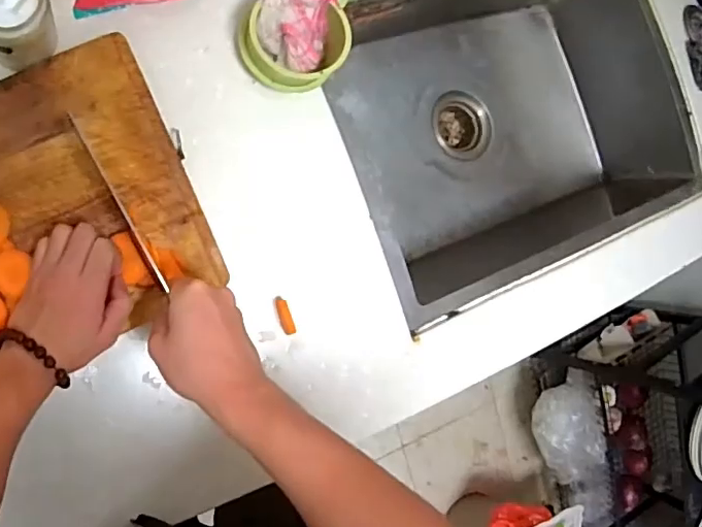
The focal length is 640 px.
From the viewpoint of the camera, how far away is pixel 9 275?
51.0 cm

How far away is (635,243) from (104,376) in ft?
2.306

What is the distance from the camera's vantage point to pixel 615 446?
1.371 m

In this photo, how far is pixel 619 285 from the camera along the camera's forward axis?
813 mm

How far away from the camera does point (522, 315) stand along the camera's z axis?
0.756 metres

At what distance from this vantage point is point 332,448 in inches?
16.08

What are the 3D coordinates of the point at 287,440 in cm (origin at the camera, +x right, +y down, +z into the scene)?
(-4.2, 11.9, 41.5)

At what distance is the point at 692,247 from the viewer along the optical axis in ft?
2.842

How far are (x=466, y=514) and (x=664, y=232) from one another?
1.146 metres

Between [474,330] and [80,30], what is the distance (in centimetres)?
53.4

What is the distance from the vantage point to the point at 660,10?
0.870m

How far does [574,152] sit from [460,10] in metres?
0.308

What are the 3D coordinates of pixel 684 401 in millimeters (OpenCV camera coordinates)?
(641, 229, 1061)

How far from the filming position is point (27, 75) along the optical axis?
51.7 cm

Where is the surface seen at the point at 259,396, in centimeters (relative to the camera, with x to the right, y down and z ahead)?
(-6.4, 9.4, 44.0)

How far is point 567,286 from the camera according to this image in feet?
2.571
